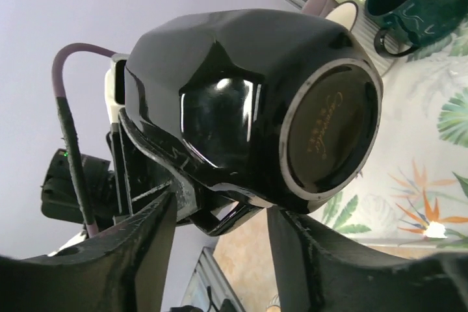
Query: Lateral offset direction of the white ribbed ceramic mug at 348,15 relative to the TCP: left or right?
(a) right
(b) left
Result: a
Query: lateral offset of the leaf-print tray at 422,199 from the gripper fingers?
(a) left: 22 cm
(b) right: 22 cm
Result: b
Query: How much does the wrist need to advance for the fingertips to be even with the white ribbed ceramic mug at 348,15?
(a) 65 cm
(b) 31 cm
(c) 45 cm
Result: b
